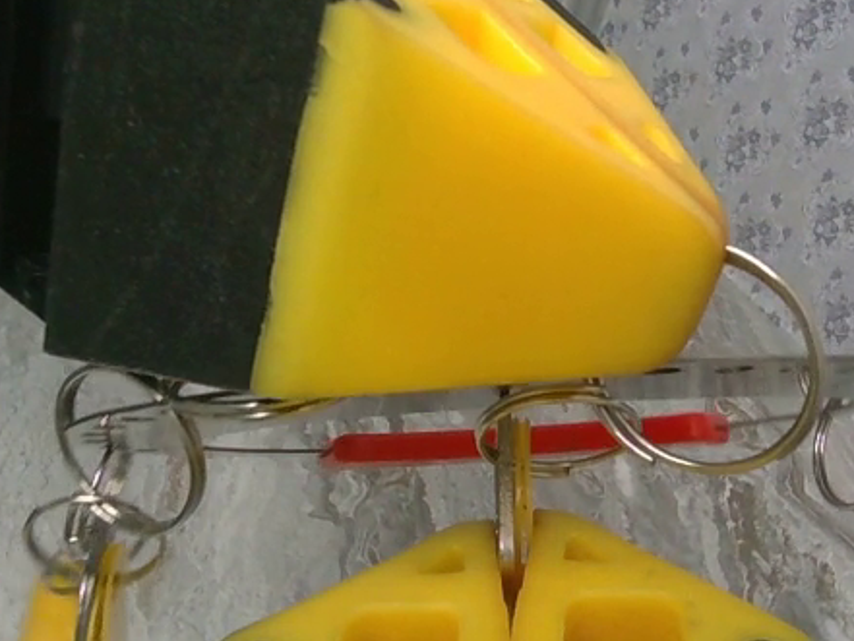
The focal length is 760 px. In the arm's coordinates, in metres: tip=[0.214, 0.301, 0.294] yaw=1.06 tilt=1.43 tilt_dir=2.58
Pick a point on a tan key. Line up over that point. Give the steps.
Tan key: pixel (508, 508)
Where the gripper would land: (508, 560)
Error right in the picture ≈ -0.004 m
Error up in the picture ≈ -0.001 m
Picture right, in the arm's axes = (cos(yaw), sin(yaw)) = (cos(1.06), sin(1.06)) = (0.489, 0.872)
Picture up, in the arm's axes = (-sin(yaw), cos(yaw)) = (-0.872, 0.489)
Move = error right × picture right + error up × picture up = -0.004 × (0.489, 0.872) + (-0.001) × (-0.872, 0.489) = (-0.001, -0.004) m
Goal = tip + move = (0.214, 0.301) + (-0.001, -0.004) = (0.213, 0.297) m
Length of the move = √((-0.001)² + (-0.004)²) = 0.004 m
Already lined up (within 0.02 m)? 0.004 < 0.02, so yes
